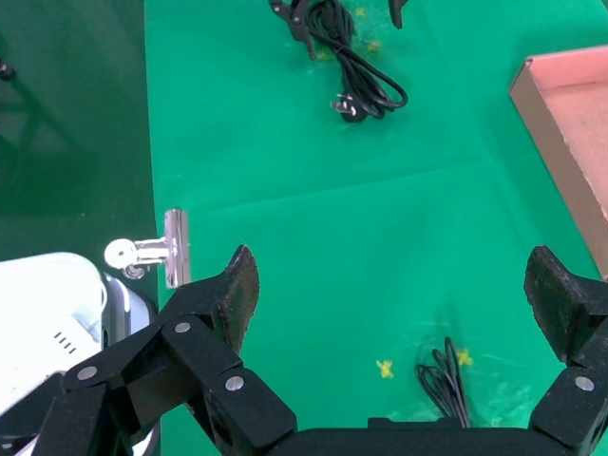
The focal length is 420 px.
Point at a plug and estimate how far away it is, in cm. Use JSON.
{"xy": [352, 113], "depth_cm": 43.1}
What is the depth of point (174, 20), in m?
0.478
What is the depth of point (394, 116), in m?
0.450
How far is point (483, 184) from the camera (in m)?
0.424
